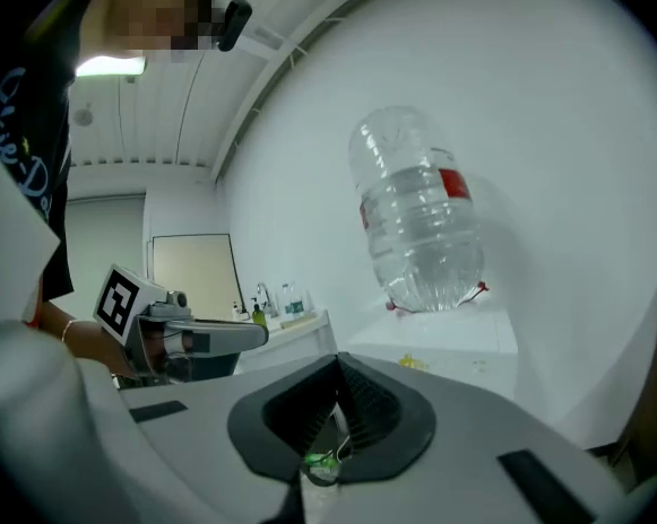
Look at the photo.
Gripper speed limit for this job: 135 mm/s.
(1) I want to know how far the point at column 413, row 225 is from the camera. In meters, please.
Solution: 0.271
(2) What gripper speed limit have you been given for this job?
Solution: 135 mm/s.
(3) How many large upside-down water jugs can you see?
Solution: Just one.
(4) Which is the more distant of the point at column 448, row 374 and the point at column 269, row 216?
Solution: point at column 269, row 216
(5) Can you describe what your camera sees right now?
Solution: I see a white room with a large clear water bottle upside down on a white dispenser against the wall. On the left, a person in a dark top is next to a device carrying a black-and-white square marker, and behind it is a counter with a faucet and some small bottles. Grey and black parts of my gripper fill the bottom of the view.
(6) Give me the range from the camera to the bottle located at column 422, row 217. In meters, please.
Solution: 0.261
